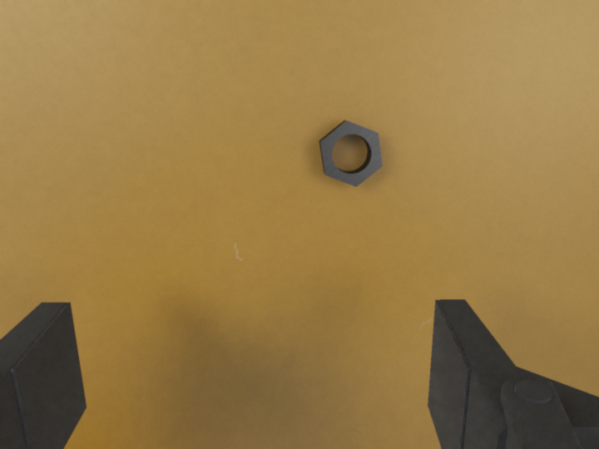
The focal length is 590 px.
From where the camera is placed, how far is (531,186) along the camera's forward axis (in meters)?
0.139

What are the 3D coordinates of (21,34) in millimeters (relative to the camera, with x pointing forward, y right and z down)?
(131, -61, -42)

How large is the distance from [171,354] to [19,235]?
46 millimetres

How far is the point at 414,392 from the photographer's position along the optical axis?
14.9 cm

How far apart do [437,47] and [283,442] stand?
4.05 inches

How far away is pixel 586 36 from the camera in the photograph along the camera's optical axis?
0.133 metres

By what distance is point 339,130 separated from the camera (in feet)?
0.424

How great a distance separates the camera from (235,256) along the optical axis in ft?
0.463

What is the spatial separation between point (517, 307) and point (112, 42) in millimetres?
113

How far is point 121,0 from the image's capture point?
13.0 cm

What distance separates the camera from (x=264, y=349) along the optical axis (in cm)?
14.6

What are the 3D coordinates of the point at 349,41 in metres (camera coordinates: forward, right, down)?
(0.132, 0.011, -0.041)

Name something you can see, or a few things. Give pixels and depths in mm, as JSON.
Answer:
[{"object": "nut", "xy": [367, 165], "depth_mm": 131}]

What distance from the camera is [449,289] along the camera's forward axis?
0.472 ft
